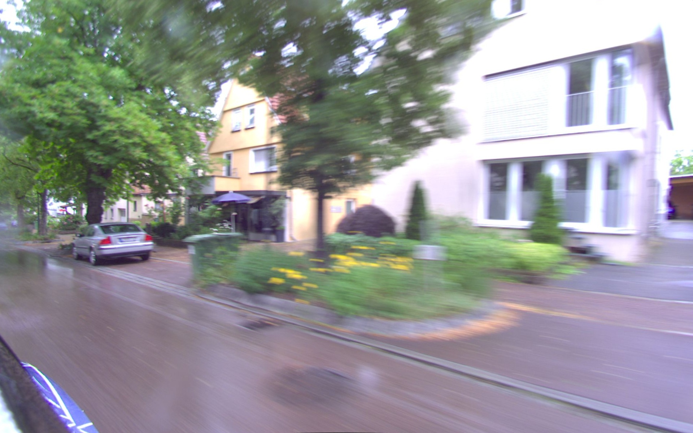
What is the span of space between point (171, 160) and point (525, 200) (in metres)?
12.4

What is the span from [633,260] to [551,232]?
2.24 meters

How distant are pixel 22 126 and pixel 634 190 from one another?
1880 centimetres

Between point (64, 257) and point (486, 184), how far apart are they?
17.3 metres

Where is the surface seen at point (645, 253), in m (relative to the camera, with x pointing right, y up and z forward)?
(8.81, -1.06, 10.42)

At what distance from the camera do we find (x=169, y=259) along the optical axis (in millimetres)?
13300

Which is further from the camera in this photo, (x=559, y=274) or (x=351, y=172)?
(x=559, y=274)

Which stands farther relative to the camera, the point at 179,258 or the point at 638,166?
the point at 179,258

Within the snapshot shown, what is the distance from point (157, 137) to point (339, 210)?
10.4 m

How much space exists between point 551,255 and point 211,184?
56.6 ft

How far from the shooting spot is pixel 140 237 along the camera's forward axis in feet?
41.2

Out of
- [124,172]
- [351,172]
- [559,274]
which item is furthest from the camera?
[124,172]

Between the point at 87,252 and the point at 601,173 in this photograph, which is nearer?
the point at 601,173

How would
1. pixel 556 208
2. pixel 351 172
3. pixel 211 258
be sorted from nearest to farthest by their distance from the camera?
1. pixel 351 172
2. pixel 211 258
3. pixel 556 208

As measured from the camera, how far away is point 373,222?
35.6 feet

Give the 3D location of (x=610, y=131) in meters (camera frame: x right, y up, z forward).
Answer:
(7.26, 2.20, 9.73)

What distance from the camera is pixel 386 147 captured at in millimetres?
7533

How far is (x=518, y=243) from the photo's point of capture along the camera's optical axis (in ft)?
27.4

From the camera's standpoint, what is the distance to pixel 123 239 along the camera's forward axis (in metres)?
12.2

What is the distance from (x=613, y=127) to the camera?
965cm

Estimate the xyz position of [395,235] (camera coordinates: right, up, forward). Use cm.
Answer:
(166, -61, 1096)

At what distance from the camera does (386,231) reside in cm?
1102

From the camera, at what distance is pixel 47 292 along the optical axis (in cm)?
764
